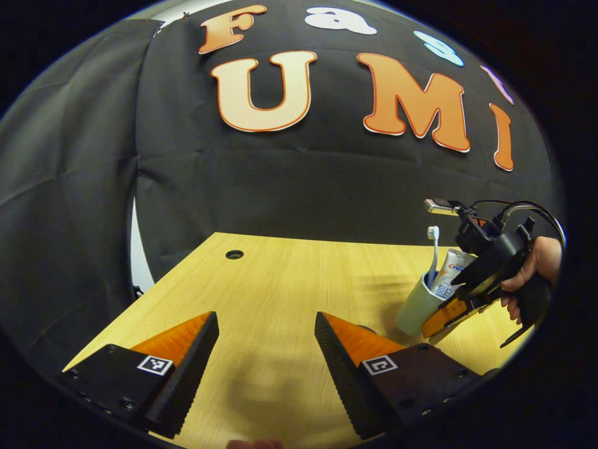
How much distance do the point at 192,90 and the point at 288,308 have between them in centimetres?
85.6

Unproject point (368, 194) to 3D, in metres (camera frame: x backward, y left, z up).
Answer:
(-0.599, -0.223, 0.105)

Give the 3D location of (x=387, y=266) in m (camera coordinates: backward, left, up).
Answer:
(-0.568, -0.281, -0.146)

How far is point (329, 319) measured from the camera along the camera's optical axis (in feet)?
0.440

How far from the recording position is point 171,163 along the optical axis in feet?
1.869

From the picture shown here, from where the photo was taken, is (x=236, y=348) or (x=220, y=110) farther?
(x=220, y=110)

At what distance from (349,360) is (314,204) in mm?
584

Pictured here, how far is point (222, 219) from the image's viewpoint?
0.712m

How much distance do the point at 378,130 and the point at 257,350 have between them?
676mm

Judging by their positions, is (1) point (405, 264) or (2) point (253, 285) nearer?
(2) point (253, 285)

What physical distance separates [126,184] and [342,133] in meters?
0.746

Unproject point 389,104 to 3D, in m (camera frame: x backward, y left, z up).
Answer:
(-0.442, -0.290, 0.399)

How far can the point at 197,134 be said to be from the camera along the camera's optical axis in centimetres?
57.2

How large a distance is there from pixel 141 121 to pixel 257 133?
452 mm

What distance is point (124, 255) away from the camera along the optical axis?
497mm

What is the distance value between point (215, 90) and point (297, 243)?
70.2 cm

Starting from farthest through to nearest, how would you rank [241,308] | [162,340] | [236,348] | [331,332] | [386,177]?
1. [386,177]
2. [241,308]
3. [236,348]
4. [331,332]
5. [162,340]

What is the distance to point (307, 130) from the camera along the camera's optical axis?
53.5 centimetres

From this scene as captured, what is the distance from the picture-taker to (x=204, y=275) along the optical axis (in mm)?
482

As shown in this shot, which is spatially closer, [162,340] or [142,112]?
[162,340]

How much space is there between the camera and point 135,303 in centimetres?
31.3

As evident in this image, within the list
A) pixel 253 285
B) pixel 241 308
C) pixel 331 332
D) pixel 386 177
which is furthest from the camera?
pixel 386 177

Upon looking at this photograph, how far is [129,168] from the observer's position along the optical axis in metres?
0.481
